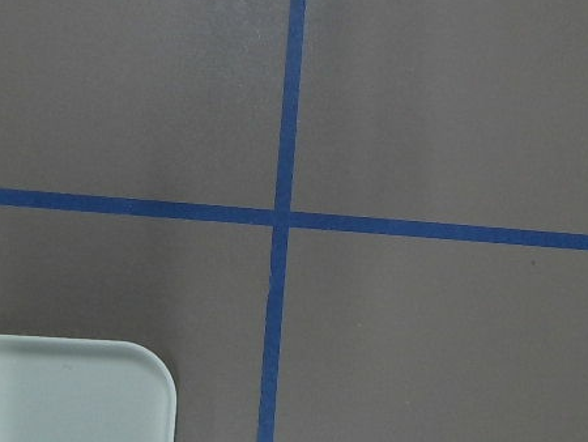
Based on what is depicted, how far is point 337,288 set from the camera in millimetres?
377

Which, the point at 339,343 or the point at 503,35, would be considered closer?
the point at 339,343

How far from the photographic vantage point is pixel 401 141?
0.39m

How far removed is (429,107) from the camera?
0.40m

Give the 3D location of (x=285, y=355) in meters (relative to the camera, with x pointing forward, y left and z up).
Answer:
(0.369, 0.005, -0.083)

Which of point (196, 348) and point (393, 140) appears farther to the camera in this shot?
point (393, 140)

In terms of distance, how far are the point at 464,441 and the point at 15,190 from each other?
1.040 feet

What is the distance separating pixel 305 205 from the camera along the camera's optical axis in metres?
0.38

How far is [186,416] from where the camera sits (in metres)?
0.36

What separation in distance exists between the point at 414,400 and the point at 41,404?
0.23m

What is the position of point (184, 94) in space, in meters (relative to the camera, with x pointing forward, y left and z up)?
(0.381, 0.069, 0.079)

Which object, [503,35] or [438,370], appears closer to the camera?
[438,370]

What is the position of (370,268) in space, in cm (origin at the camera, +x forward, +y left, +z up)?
(38.0, -4.8, -3.0)

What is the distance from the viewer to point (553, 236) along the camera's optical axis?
39.4cm

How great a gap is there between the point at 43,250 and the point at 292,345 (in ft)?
0.53

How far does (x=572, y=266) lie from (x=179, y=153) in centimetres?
26.3

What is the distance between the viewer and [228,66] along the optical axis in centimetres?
38.6

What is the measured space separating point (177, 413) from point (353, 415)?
0.353 feet

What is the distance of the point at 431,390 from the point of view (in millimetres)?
375

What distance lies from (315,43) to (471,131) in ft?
0.38

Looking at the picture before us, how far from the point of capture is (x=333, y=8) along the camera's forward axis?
0.40 metres
